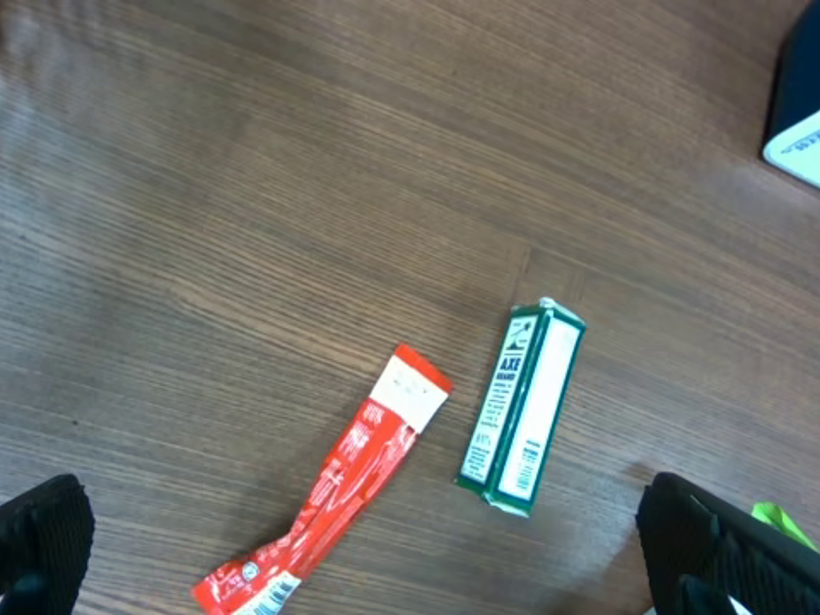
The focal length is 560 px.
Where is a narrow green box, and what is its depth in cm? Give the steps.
Location: (535, 359)
Opposite edges: (490, 504), (556, 303)
Span in the image = √((556 − 490)² + (504 − 303)²) = 212 px
True span ≈ 9.9 cm
Distance = focal length × true span / span in the image = 560 × 9.9 / 212 = 26.2 cm
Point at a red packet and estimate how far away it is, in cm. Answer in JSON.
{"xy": [251, 583], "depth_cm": 23.8}
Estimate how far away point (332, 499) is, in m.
0.25
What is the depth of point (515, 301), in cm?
29.8
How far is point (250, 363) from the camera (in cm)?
25.8
